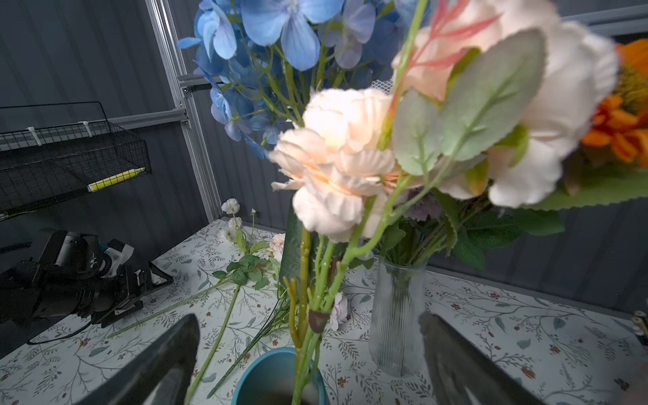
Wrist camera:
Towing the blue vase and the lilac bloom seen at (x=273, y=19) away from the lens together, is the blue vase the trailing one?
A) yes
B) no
B
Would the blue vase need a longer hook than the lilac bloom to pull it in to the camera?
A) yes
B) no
A
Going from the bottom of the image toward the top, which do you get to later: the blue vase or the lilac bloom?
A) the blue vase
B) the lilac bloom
B
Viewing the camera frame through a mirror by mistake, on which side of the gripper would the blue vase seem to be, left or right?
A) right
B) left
A
